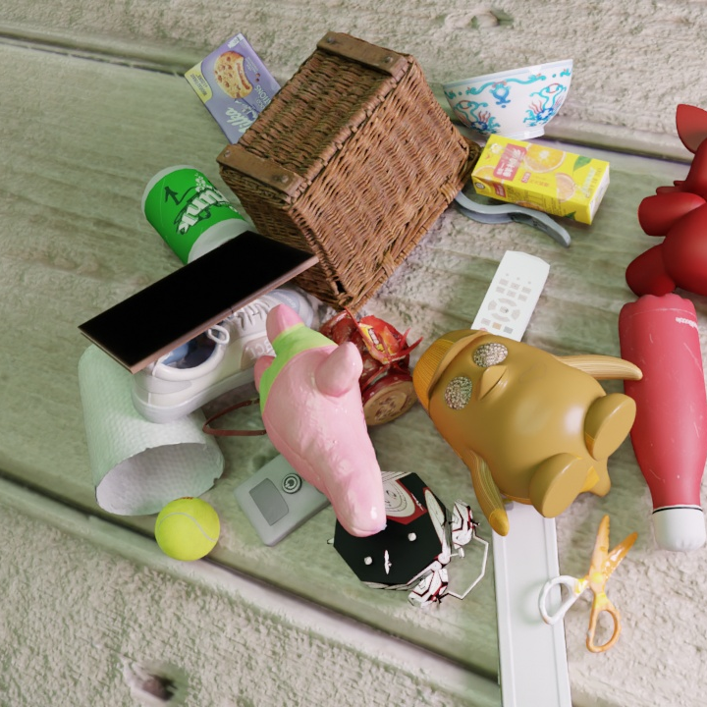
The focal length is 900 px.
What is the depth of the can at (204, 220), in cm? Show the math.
Edge pixels: (153, 176), (219, 246)
True size across the line of sight: about 11.3 cm
Size in pixels = sqrt((219 - 153)^2 + (246 - 176)^2) = 96 px
Distance = focal length * true size / size in pixels = 900 * 11.3 / 96 = 105.9 cm
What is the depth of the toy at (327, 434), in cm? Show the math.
Edge pixels: (278, 305), (375, 533)
True size across the line of sight: about 23.2 cm
Size in pixels = sqrt((375 - 278)^2 + (533 - 305)^2) = 248 px
Distance = focal length * true size / size in pixels = 900 * 23.2 / 248 = 84.2 cm
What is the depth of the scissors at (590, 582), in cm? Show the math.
Edge pixels: (609, 517), (543, 620)
True size across the line of sight: about 11.1 cm
Size in pixels = sqrt((609 - 543)^2 + (620 - 517)^2) = 122 px
Distance = focal length * true size / size in pixels = 900 * 11.1 / 122 = 81.9 cm
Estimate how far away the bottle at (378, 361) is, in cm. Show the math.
Edge pixels: (342, 311), (397, 418)
True size across the line of sight: about 12.4 cm
Size in pixels = sqrt((397 - 342)^2 + (418 - 311)^2) = 120 px
Distance = focal length * true size / size in pixels = 900 * 12.4 / 120 = 93.0 cm
